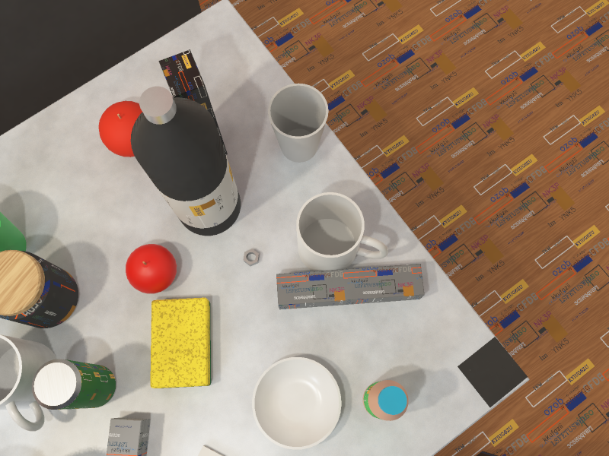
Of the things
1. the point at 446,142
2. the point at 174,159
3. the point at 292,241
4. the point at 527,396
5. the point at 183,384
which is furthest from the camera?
the point at 446,142

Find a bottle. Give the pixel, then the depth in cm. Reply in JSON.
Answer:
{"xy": [186, 161], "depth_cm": 61.4}

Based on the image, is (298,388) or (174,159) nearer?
(174,159)

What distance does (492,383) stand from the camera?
31.27 inches

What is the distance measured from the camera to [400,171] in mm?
1594

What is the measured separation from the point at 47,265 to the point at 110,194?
156 mm

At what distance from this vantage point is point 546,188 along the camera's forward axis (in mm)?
1580

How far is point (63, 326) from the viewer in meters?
0.82

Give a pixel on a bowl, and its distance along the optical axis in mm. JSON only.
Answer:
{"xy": [296, 403], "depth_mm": 787}

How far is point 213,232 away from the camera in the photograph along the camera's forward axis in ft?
2.75

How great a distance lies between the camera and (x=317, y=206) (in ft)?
2.57

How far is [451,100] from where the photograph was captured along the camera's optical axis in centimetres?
164.5

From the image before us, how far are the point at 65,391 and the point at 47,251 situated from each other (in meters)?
0.25

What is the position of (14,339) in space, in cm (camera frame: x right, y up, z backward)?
(-33.6, -12.9, -72.8)

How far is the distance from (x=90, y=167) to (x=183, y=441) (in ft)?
1.29

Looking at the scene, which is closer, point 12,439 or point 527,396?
point 12,439

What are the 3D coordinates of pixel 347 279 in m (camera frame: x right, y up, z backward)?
(0.054, -0.065, -0.794)

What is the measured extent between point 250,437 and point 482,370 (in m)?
0.30

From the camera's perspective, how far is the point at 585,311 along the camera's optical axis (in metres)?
1.50
